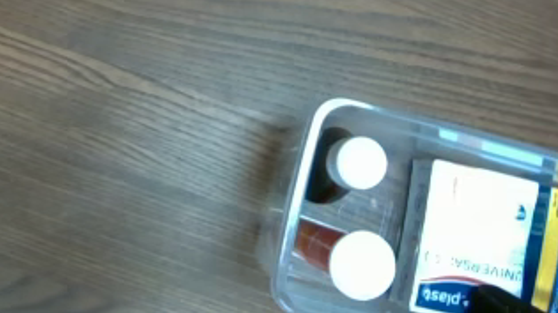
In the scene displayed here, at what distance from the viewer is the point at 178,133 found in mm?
422

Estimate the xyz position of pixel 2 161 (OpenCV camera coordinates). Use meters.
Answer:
(-0.197, 0.005, 0.387)

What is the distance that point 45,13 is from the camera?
0.40m

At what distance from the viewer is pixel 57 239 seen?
1.302 ft

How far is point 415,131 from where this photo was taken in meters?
0.39

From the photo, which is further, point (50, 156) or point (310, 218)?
point (310, 218)

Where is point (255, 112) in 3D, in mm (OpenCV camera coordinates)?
(-18, -34, 438)

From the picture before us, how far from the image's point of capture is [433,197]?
430 millimetres

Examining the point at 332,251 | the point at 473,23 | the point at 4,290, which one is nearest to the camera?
the point at 332,251

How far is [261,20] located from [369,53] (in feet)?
0.29

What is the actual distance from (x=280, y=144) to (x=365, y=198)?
77 millimetres

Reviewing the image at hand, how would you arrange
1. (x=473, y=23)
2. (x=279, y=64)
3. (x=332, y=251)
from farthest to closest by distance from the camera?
(x=473, y=23)
(x=279, y=64)
(x=332, y=251)

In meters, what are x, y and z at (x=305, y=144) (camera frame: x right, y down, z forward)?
(0.014, -0.008, 0.342)

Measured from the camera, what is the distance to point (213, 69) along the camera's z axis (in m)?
0.43

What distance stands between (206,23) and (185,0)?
24 mm

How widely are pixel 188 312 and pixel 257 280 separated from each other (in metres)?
0.06

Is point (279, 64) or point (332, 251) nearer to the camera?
point (332, 251)

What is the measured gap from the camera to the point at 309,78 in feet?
1.48

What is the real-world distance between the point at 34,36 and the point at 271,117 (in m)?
0.19

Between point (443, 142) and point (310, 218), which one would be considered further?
point (310, 218)

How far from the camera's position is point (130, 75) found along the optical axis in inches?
16.26

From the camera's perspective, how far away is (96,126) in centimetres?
40.6

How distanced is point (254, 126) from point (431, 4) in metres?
0.18
